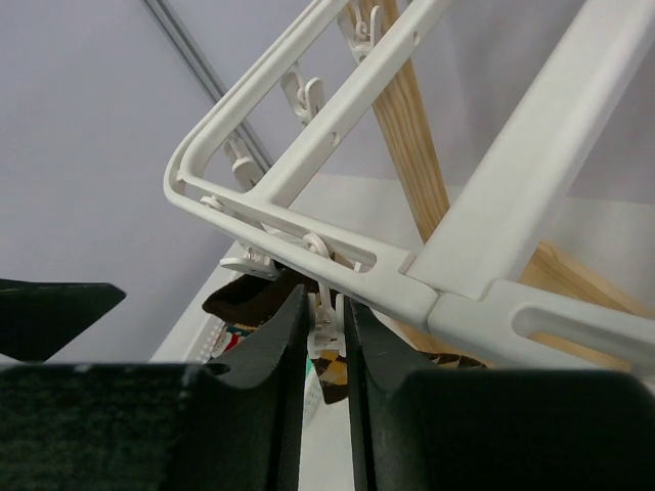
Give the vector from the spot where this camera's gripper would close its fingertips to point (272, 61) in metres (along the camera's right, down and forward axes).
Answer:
(-0.035, -0.132, 0.097)

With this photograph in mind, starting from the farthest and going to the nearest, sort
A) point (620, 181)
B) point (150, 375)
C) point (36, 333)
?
point (620, 181) → point (36, 333) → point (150, 375)

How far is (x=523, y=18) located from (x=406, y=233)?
0.365m

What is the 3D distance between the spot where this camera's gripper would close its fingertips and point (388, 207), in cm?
64.9

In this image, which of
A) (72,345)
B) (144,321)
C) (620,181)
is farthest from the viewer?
(144,321)

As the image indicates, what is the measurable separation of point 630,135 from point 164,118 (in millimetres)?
783

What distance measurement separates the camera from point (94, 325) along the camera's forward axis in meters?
0.764

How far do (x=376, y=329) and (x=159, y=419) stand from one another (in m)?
0.074

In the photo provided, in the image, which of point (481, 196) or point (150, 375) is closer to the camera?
point (150, 375)

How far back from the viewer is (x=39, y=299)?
21.8cm

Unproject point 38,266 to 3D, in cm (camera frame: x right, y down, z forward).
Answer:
(-49.8, 3.1, 67.0)

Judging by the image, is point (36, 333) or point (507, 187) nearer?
point (507, 187)

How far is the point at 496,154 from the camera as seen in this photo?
11.9 centimetres

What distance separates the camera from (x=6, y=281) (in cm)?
21.7

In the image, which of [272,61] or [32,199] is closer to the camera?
[272,61]

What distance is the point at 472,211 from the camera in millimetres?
112

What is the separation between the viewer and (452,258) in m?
0.106

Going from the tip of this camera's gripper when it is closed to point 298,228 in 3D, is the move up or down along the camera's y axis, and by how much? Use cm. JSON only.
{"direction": "up", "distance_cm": 2.4}

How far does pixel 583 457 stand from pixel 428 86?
64.7cm

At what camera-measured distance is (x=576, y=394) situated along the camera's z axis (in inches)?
1.31

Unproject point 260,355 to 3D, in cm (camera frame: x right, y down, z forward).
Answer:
(-1.5, 2.3, 8.4)

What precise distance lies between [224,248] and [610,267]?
774 mm

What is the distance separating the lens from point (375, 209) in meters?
0.793

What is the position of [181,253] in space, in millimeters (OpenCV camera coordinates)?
(-333, 11, 884)

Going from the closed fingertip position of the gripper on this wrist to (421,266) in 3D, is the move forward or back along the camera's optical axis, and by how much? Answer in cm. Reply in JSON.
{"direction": "back", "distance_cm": 4.1}

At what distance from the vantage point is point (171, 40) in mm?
765

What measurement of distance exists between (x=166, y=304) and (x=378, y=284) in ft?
2.819
